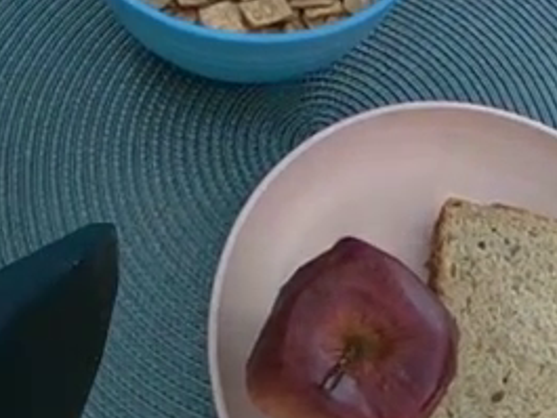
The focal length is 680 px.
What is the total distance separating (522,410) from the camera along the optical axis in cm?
24.8

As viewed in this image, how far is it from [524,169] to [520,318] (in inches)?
2.71

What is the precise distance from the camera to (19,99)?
0.31 m

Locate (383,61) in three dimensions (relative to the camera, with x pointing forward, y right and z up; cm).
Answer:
(33.1, 5.2, 7.3)

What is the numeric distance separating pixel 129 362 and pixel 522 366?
0.15 meters

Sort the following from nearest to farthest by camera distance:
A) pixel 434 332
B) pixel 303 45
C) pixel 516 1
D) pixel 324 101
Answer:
pixel 434 332
pixel 303 45
pixel 324 101
pixel 516 1

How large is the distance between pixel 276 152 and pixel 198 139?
3.5cm

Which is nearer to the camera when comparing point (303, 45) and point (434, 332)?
point (434, 332)

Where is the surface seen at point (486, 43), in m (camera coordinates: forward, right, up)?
(0.342, 0.107, 0.085)

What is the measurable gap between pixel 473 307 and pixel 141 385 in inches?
5.04

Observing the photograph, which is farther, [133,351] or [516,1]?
[516,1]

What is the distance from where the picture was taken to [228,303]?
0.833 ft

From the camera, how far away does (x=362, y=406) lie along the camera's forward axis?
19.2 cm

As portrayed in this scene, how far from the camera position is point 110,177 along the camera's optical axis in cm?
29.5

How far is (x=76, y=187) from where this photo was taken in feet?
0.96

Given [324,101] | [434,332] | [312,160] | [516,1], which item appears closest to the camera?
[434,332]

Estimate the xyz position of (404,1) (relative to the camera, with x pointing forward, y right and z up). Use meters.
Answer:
(0.350, 0.067, 0.110)

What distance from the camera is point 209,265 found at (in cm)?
28.3

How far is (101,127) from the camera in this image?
0.30 meters

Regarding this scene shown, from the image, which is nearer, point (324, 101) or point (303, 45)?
point (303, 45)

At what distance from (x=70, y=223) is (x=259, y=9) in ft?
0.40

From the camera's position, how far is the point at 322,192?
286 millimetres

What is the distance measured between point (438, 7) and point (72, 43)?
185mm
